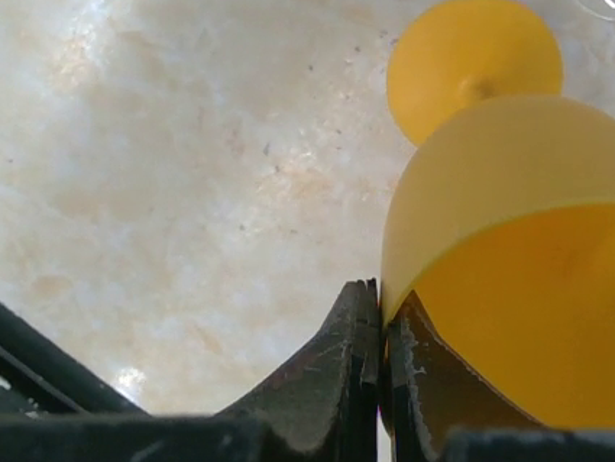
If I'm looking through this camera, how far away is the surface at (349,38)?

12 inches.

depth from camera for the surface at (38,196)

15 inches.

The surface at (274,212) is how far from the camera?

14 inches.

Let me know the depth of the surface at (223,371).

15 inches.

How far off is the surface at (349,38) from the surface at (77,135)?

6 inches.

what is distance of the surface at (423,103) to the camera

10 inches.

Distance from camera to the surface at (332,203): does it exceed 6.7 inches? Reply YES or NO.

YES.

